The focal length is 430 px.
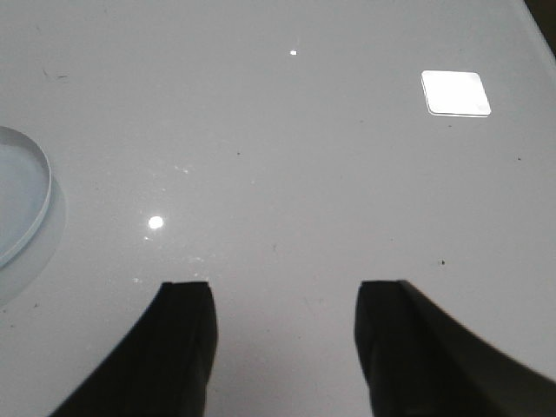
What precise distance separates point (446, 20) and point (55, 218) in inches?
21.82

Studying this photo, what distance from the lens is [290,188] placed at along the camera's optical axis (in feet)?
1.399

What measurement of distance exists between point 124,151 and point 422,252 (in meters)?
0.312

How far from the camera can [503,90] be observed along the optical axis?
52.1 centimetres

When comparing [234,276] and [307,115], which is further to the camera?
[307,115]

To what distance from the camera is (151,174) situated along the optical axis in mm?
431

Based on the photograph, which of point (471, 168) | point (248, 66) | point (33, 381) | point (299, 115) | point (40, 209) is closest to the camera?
point (33, 381)

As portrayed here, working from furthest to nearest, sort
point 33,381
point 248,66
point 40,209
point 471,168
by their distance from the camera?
point 248,66 → point 471,168 → point 40,209 → point 33,381

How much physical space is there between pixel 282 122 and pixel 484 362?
1.379 feet

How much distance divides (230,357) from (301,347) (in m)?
0.056

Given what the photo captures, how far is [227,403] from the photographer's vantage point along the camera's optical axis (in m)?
0.316

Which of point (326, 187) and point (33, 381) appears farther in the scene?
point (326, 187)

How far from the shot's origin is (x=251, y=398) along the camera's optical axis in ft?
1.044

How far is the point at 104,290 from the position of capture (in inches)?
14.18

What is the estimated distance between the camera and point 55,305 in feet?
1.155

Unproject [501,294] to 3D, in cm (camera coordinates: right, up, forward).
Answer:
(19.5, -8.2, 37.2)

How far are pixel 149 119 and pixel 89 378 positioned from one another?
42.7 cm

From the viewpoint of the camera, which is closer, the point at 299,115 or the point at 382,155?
the point at 382,155

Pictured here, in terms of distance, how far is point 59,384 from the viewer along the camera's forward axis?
12.53 inches

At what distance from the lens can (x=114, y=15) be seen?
0.580m

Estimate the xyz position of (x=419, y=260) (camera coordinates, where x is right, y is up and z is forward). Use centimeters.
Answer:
(13.0, -5.6, 38.7)

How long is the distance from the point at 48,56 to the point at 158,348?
548 mm

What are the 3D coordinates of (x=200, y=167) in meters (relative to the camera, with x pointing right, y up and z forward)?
(-0.077, 0.032, 0.438)
